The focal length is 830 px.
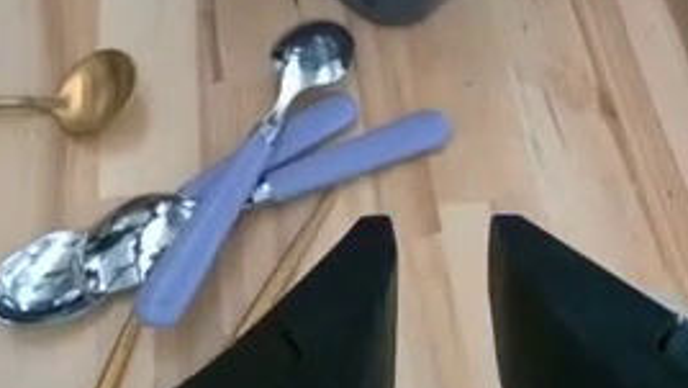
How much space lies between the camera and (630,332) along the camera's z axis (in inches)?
2.91

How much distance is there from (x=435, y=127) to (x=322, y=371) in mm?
302

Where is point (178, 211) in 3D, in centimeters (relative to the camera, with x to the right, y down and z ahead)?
(-6.4, 0.6, 32.9)

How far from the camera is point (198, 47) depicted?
0.379 metres

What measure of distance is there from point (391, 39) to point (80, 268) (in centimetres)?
17.1

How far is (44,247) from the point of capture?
32.0 centimetres

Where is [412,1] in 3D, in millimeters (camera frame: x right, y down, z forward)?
(31, -88, 372)

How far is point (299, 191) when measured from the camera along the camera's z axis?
0.345 m

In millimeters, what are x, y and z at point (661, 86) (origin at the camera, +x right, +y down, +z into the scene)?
(152, -51, 388)

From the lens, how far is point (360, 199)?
35.3 cm

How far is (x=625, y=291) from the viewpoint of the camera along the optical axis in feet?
0.271

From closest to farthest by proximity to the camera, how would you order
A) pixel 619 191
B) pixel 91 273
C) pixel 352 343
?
pixel 352 343, pixel 91 273, pixel 619 191

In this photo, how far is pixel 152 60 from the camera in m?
0.374

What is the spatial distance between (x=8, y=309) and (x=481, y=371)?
0.574 feet

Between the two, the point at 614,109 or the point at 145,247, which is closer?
the point at 145,247

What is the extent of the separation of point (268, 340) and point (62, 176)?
297 millimetres

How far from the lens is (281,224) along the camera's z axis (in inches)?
13.63

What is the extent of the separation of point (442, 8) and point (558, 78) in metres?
0.065

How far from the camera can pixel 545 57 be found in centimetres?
39.0

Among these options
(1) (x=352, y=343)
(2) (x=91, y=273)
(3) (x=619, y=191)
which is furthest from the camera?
(3) (x=619, y=191)

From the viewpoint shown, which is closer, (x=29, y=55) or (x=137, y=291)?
(x=137, y=291)

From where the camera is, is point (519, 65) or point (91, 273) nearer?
point (91, 273)

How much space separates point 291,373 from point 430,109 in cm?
31.5
